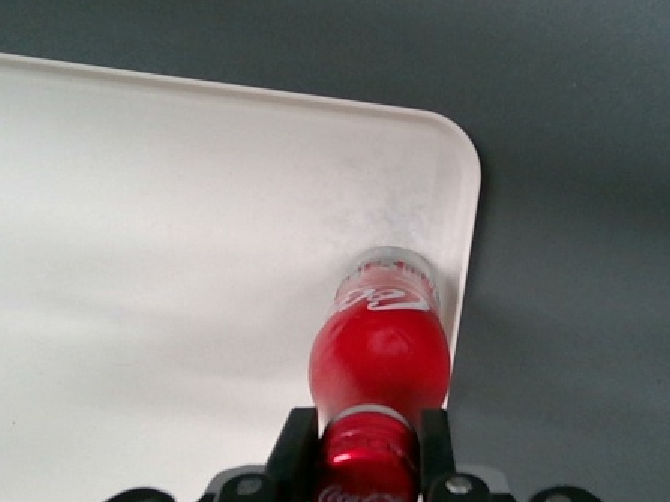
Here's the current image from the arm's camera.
I'm checking: the spot at 630,409 further than 10 centimetres from the camera?
yep

Please give distance of the spot at 628,155 from the spot at 444,387. Answer in centimetres.
19.1

What's farther from the viewpoint: the spot at 444,387 or the spot at 222,68?
spot at 222,68

For this image, determine the depth of the spot at 606,134. Answer in centimetres.
30.0

For this image, determine the depth of the spot at 429,158. Answer in centimetres.
31.2

If I'm looking through this camera, how far away is the spot at 628,155, in centimetres?
29.9

